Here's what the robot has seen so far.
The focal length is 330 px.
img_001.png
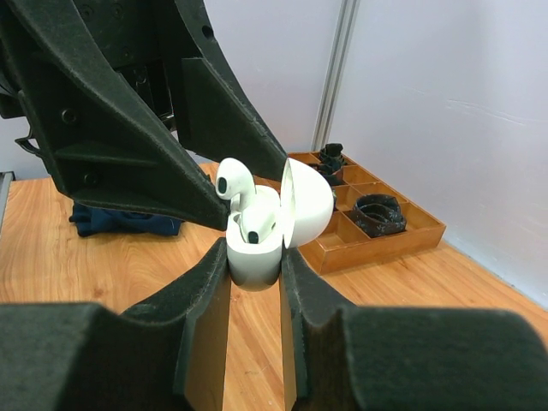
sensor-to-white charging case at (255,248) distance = 11.4 cm.
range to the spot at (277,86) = 81.9 cm.
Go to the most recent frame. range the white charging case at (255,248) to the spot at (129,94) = 7.5 cm.
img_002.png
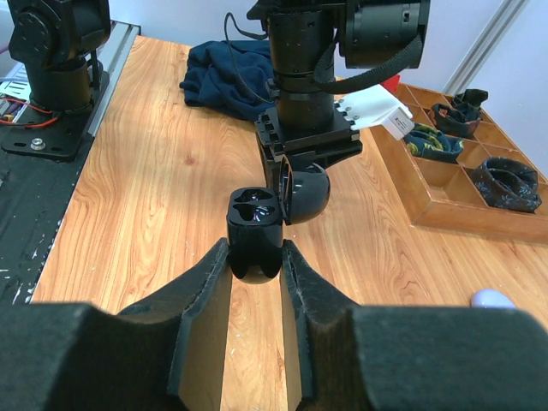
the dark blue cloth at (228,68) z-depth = 48.7 cm.
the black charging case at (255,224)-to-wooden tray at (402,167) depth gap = 37.1 cm.
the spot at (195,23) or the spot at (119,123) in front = The spot at (119,123).
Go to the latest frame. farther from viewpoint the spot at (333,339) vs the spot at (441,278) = The spot at (441,278).
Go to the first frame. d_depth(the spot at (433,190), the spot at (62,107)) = 54.7 cm.
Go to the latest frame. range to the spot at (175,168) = 40.4 cm.
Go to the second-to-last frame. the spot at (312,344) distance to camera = 4.8 cm.
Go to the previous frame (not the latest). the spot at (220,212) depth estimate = 12.8 cm.
